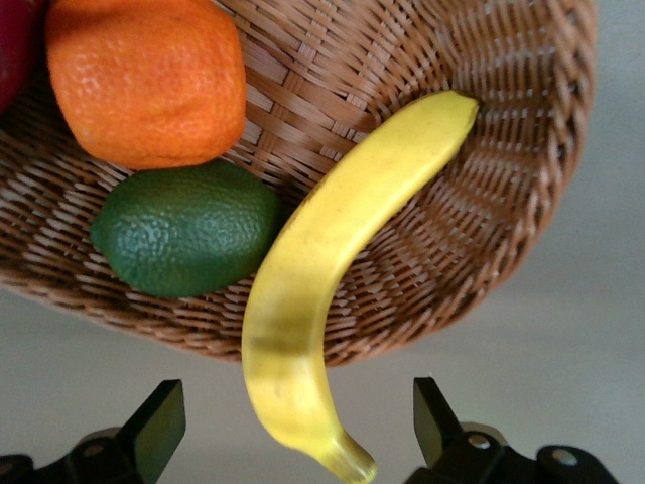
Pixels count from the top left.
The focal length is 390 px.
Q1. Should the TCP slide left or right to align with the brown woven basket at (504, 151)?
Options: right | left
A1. right

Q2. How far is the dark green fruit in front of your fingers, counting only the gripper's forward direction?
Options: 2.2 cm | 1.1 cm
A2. 1.1 cm

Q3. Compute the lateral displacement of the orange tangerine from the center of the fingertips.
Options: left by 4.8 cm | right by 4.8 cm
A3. left by 4.8 cm

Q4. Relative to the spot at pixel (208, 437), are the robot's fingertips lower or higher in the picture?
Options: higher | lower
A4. higher

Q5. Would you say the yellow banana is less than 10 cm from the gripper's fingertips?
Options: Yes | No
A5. Yes

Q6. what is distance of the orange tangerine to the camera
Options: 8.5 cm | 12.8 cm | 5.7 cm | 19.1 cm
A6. 12.8 cm

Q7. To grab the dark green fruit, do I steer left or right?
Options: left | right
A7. left

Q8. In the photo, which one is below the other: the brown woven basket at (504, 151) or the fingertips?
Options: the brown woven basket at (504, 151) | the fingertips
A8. the fingertips

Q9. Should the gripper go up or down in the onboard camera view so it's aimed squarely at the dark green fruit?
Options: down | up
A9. up

